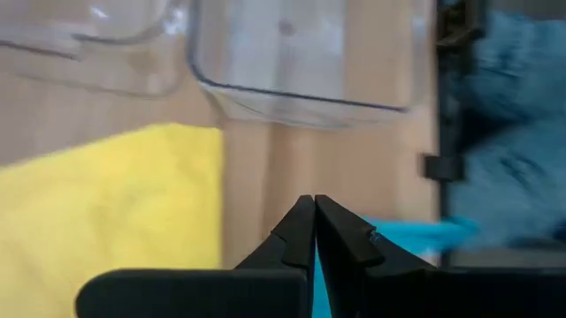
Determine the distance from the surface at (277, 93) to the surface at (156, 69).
118 millimeters
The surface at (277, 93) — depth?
297 millimeters
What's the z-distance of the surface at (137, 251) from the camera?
239 millimeters
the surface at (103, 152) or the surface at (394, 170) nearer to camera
The surface at (103, 152)
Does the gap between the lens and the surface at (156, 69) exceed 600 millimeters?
No
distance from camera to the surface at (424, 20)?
355 millimeters
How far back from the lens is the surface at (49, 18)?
253 millimeters
